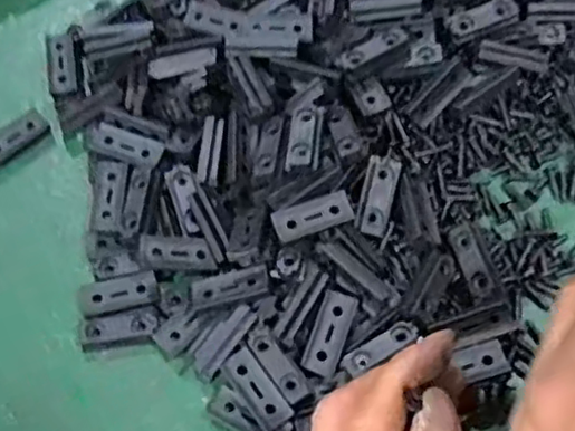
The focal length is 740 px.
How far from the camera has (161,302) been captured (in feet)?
1.082

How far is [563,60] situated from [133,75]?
0.698 ft

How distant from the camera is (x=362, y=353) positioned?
12.13 inches

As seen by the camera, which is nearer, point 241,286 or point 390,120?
point 241,286

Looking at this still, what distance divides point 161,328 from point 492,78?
0.196m

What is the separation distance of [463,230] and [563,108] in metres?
0.088

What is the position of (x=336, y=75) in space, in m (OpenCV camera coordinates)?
(0.023, -0.066, 0.351)

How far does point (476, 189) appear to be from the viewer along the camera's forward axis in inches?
13.87

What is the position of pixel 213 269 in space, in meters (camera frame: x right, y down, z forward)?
(-0.033, 0.024, 0.328)

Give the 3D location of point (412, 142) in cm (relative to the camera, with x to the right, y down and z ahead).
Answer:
(6.0, -3.5, 35.6)

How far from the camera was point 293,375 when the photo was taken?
0.306m

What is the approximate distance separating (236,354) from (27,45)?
0.206m

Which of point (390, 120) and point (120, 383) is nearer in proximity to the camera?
point (120, 383)

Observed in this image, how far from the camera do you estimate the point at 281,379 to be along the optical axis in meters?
0.305

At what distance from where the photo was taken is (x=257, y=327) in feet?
1.034

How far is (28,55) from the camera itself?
0.386 m

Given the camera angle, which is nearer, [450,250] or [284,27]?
[450,250]

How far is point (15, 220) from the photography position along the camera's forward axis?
351 millimetres

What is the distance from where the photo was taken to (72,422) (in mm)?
311

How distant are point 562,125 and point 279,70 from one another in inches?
5.51
